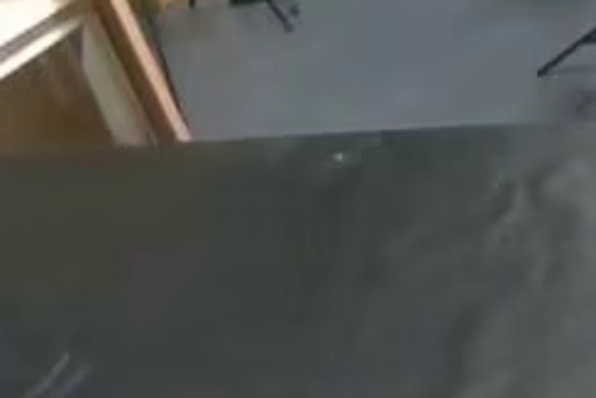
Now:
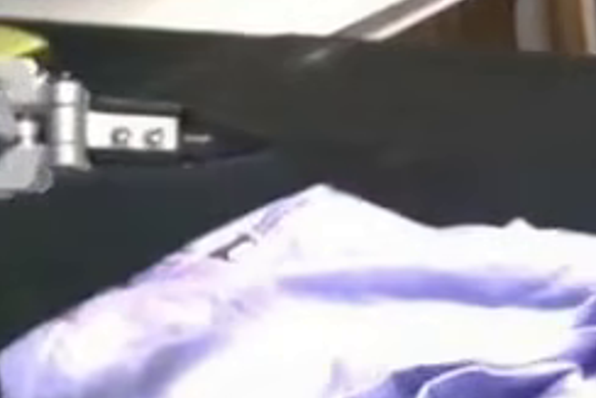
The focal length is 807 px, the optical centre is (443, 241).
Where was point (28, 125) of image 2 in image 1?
out of view
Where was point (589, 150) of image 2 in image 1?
[17, 265]
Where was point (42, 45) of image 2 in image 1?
out of view
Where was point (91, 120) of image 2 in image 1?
out of view
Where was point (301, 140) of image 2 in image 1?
out of view
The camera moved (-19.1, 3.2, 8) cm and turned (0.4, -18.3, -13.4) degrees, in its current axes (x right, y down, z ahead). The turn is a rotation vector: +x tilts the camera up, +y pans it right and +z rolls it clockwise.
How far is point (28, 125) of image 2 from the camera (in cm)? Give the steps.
In image 1: out of view, so can't triangulate
Depth by eye ≈ 21.7 cm
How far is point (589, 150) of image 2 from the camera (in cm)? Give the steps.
In image 1: (17, 265)
Lens distortion: small
With the camera's turn undone = (17, 265) rotated by (-0.4, 18.3, 13.4) degrees = (310, 207)
Parallax in x = 310 − 589 = -279 px
Pixels from centre = 310 − 443 = -133 px
Depth = (focal length × move right − pixels from centre × move ahead) / parallax = (807 × (-19.1) − (-133) × 8) / (-279) = (-15413.7 − (-1064)) / (-279) = -14349.7 / (-279) = 51.4 cm
